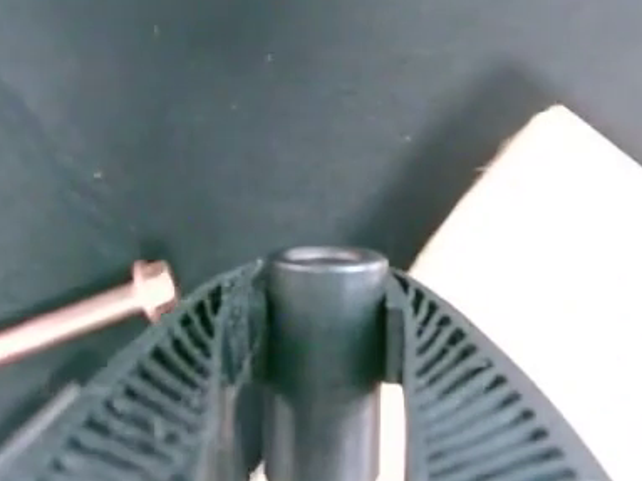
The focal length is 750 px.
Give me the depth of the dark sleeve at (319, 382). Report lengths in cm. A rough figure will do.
About 13 cm
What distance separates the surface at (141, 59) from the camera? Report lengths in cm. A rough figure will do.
About 28 cm
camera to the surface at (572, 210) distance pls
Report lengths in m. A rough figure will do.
About 0.29 m
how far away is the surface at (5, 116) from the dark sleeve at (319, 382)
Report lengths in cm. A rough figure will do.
About 19 cm
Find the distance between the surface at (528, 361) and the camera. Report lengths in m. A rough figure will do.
About 0.28 m
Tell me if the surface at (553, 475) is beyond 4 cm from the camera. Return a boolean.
True
